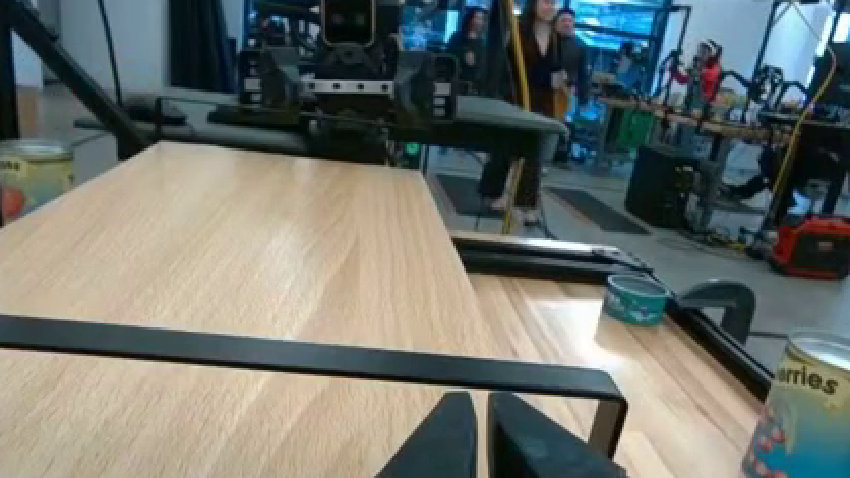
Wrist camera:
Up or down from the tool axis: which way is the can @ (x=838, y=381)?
down
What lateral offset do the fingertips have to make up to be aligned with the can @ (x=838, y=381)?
right by 23.4 centimeters
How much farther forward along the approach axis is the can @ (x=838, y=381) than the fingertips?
~25.2 centimeters
